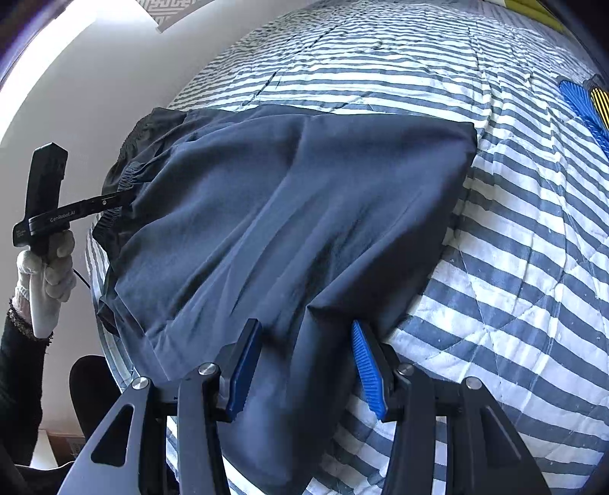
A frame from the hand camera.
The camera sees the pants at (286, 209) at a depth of 150 millimeters.
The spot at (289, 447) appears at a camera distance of 99 millimeters.
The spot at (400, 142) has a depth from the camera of 125 millimeters.
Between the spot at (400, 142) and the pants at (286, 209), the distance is 86 millimeters.
